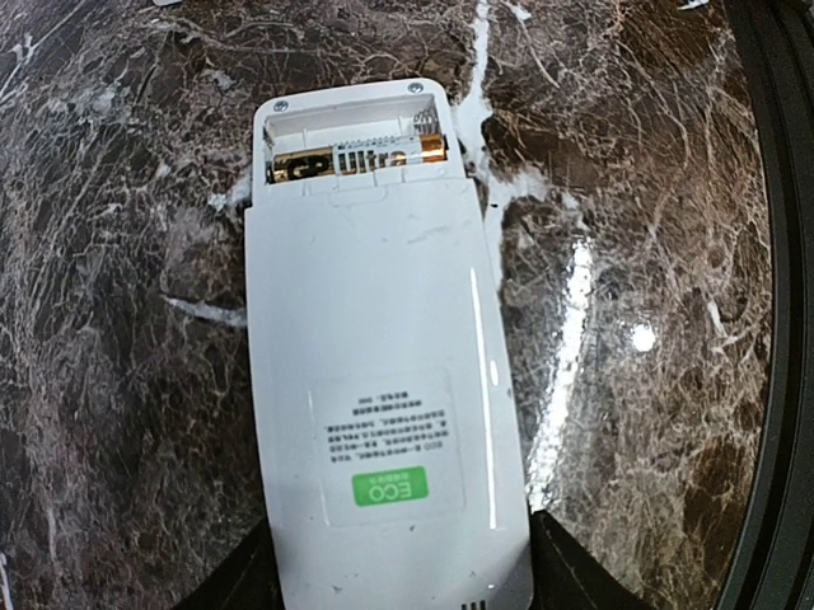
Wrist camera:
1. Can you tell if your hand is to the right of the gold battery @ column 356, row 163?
Yes.
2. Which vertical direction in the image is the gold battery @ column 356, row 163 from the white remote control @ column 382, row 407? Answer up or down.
Up.
